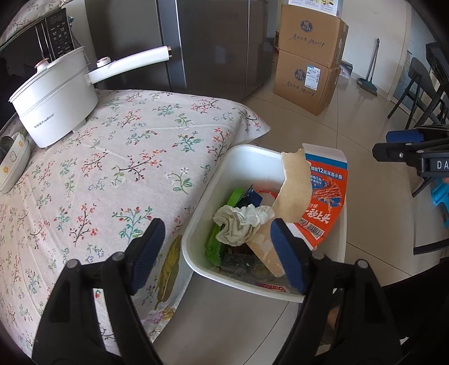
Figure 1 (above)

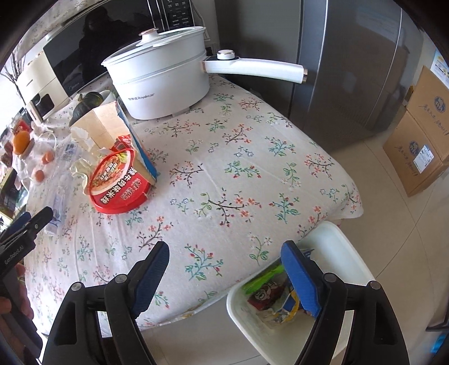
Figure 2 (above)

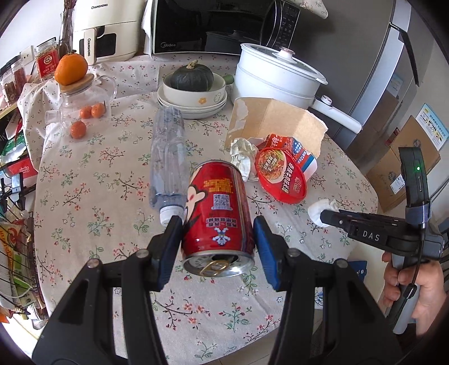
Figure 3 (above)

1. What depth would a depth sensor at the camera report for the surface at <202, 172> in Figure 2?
0.259 m
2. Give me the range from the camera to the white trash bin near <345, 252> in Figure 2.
0.239 m
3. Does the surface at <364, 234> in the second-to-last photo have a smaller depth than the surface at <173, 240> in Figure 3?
Nope
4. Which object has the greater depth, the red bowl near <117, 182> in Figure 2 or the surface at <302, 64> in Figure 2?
The surface at <302, 64> in Figure 2
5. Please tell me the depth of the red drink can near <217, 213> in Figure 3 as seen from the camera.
0.103 m
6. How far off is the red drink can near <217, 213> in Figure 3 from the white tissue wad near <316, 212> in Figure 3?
0.173 m
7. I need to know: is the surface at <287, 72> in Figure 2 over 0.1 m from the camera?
Yep
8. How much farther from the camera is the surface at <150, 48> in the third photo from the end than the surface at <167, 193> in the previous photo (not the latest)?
0.134 m
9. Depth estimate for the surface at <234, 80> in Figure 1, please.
0.638 m
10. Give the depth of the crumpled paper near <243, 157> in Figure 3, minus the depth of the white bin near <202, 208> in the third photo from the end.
0.038 m
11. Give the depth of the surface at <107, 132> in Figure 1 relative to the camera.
0.268 m
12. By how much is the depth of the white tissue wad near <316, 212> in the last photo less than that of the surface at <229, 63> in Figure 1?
0.339 m
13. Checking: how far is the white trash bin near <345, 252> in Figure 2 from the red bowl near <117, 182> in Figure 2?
0.400 m
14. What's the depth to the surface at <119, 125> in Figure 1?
0.277 m
